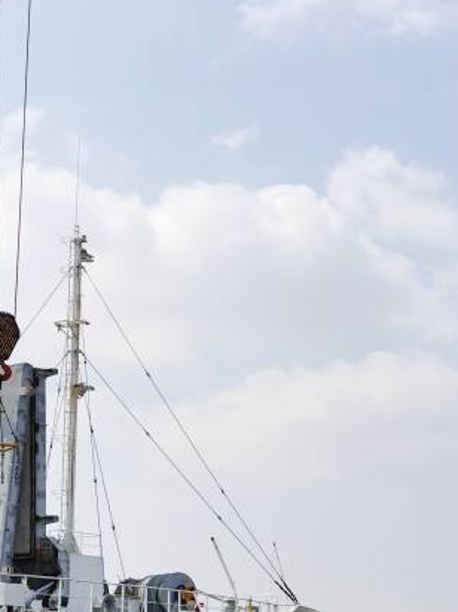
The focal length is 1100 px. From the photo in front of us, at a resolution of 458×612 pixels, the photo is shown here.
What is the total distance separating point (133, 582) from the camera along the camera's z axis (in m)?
23.7

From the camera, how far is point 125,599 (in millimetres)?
21455

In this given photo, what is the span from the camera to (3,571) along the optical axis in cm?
2033

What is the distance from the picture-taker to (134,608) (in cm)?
2299

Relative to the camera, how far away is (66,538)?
2374 centimetres

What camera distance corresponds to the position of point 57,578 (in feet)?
63.8

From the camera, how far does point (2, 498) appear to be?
68.3 ft

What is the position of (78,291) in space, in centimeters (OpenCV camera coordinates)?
(-390, -39, 2820)

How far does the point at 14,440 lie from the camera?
21282 millimetres

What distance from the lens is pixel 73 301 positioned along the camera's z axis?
92.3 feet
